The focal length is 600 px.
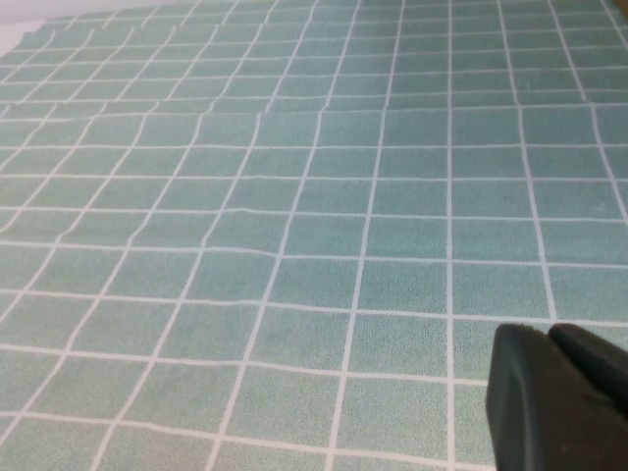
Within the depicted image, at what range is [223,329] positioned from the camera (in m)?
0.300

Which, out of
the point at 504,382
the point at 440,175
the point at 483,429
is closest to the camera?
the point at 504,382

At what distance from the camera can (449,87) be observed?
0.460 m

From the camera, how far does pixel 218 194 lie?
39.4cm

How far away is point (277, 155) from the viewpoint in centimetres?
42.1

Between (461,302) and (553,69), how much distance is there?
0.255 meters

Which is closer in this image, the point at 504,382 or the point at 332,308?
the point at 504,382

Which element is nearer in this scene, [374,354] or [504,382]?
[504,382]

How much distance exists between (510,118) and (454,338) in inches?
7.88

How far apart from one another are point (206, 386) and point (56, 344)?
0.299ft

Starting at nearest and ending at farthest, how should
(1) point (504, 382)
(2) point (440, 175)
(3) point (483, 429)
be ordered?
(1) point (504, 382)
(3) point (483, 429)
(2) point (440, 175)

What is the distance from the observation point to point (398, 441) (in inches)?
9.45

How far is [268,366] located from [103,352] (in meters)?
0.087

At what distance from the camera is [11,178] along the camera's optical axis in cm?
45.1

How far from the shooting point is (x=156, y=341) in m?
0.300

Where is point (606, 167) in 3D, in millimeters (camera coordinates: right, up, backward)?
(171, 43, -357)

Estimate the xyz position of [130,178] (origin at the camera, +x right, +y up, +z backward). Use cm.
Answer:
(-13.2, 4.4, -42.5)

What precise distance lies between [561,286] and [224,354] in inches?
6.58

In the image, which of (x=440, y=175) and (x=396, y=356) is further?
(x=440, y=175)

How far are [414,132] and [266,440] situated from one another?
0.247 metres

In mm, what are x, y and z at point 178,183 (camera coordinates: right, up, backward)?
(-96, 38, -410)

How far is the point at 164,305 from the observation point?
1.048 ft

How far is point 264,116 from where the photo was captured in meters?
0.469
